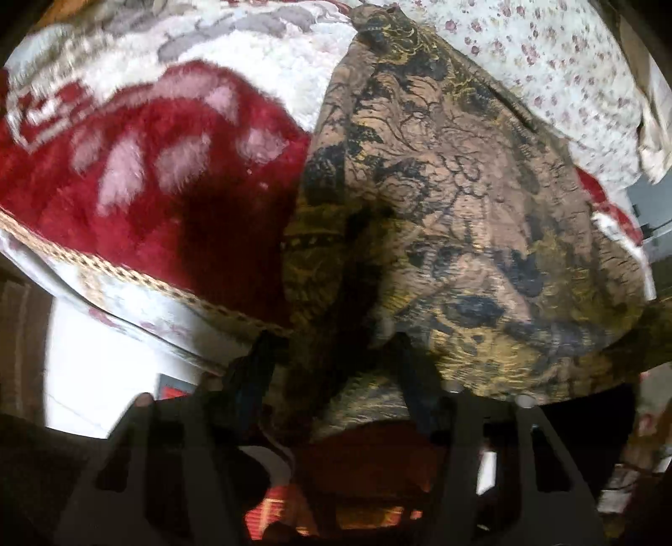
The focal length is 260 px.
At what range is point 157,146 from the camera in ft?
0.231

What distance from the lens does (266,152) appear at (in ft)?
0.279

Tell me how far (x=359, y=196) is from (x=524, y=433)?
0.328 feet

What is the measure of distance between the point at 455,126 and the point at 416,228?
84mm

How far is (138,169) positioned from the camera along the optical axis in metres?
0.070

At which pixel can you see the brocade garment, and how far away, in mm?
(453, 201), 106 mm

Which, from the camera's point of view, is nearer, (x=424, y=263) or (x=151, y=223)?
(x=151, y=223)

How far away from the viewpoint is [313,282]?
9.5cm

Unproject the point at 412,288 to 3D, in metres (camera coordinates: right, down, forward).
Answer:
(0.032, 0.005, 0.102)

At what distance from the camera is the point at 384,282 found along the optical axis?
0.329 feet

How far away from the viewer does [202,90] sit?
0.243ft

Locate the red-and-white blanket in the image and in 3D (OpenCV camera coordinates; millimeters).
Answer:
(138, 168), at (-72, -40, 70)

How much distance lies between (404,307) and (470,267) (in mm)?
38

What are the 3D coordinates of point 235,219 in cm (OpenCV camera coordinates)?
(-3.4, -1.9, 8.5)

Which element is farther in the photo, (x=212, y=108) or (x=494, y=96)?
(x=494, y=96)

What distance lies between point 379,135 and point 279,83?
51 mm

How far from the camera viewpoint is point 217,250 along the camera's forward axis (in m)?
0.086

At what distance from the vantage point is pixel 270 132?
85mm
